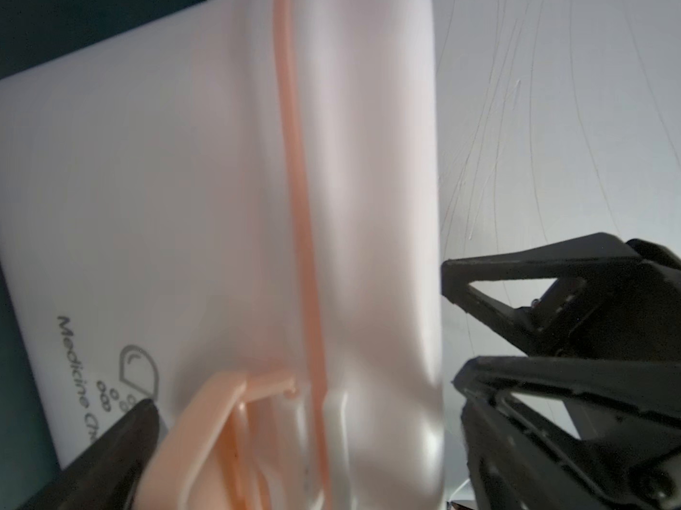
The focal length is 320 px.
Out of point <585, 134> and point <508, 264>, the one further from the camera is point <585, 134>.
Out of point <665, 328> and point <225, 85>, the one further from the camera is point <665, 328>.
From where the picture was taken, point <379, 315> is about 3.0 inches away.
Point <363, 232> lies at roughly 2.8 inches from the camera.
